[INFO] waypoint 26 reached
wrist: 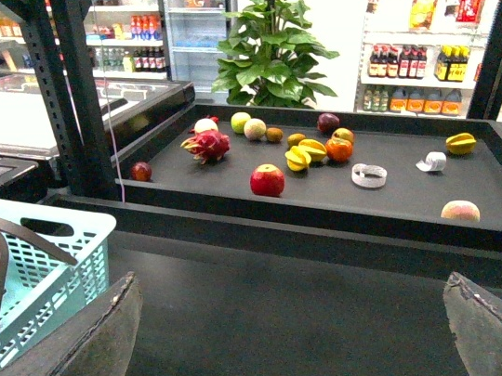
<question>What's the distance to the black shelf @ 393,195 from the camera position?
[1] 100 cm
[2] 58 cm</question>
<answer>1</answer>
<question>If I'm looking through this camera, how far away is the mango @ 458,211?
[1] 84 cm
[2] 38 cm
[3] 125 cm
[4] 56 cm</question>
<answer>1</answer>
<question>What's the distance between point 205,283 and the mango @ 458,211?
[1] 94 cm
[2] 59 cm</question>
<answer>2</answer>
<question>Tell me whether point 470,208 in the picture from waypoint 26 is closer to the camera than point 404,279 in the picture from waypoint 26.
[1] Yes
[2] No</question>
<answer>2</answer>
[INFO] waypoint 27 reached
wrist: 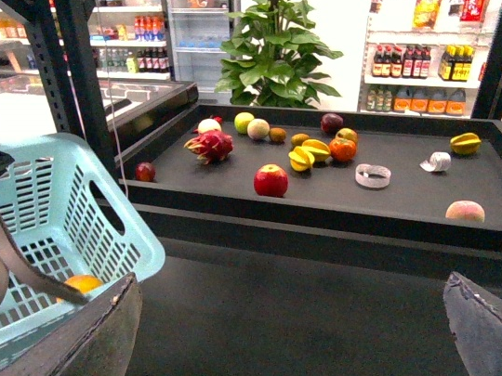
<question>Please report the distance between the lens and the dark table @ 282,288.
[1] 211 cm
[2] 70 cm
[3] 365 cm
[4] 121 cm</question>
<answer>2</answer>
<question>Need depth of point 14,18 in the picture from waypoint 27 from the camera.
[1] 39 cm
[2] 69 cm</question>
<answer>2</answer>
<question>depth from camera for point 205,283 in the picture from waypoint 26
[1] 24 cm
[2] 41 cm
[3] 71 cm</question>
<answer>3</answer>
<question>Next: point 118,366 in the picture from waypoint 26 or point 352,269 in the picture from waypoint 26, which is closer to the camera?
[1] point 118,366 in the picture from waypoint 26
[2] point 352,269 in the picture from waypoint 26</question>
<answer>1</answer>
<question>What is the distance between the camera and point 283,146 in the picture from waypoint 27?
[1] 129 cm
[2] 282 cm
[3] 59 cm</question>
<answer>1</answer>
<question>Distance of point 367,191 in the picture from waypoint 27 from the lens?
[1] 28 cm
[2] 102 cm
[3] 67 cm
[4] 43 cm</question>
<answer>2</answer>
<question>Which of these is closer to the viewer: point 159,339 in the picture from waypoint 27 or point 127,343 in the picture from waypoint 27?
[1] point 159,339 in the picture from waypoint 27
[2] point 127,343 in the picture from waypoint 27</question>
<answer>2</answer>
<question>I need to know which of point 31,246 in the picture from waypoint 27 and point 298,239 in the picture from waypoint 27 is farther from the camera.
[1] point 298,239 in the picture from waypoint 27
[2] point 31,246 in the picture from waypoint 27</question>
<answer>1</answer>
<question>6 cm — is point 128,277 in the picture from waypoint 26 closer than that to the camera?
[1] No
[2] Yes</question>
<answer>1</answer>
